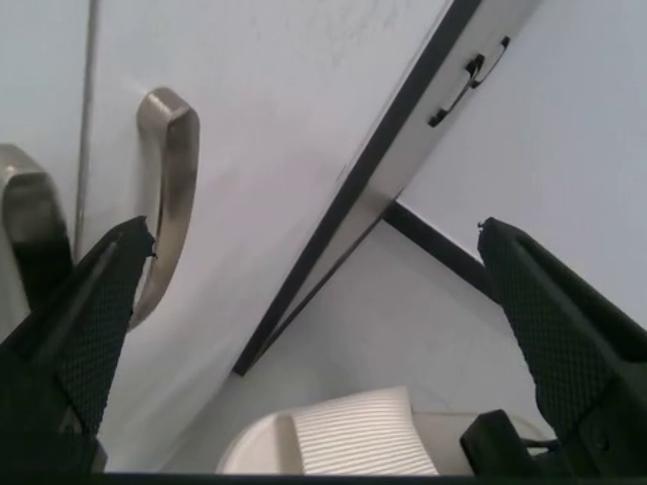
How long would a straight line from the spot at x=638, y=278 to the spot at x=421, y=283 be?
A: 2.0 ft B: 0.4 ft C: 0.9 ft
A

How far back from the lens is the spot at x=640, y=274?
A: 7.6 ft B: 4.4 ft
B

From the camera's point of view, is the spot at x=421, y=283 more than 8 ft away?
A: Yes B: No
B

